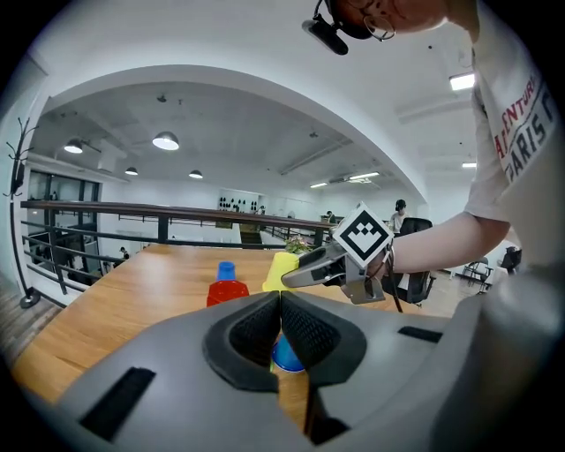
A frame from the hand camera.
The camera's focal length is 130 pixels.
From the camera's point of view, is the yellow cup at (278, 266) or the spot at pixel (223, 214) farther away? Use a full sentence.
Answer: Between the yellow cup at (278, 266) and the spot at pixel (223, 214), the one that lies farther from the camera is the spot at pixel (223, 214).
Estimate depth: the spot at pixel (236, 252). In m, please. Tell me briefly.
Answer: The spot at pixel (236, 252) sits 0.74 metres from the camera.
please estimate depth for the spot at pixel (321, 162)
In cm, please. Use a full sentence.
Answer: The camera sees the spot at pixel (321, 162) at a depth of 449 centimetres.
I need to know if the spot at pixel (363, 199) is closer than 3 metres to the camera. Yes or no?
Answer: no
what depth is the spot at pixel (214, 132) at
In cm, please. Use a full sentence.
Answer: From the lens, the spot at pixel (214, 132) is about 324 centimetres away.
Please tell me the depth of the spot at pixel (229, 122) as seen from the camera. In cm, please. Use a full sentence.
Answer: From the viewpoint of this photo, the spot at pixel (229, 122) is 281 centimetres away.
